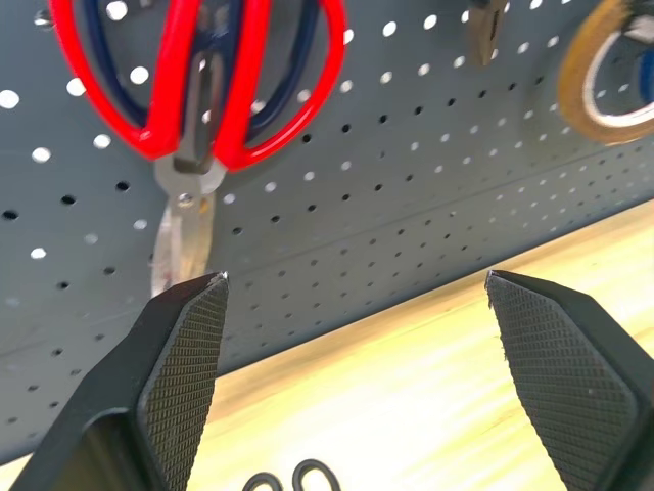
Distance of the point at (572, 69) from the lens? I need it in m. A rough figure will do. 0.19 m
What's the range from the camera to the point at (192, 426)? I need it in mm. 76 mm
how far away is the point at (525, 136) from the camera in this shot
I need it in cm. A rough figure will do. 29 cm
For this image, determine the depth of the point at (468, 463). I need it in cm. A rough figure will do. 27 cm
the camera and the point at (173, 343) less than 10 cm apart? yes
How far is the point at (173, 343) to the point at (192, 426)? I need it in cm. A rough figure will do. 2 cm
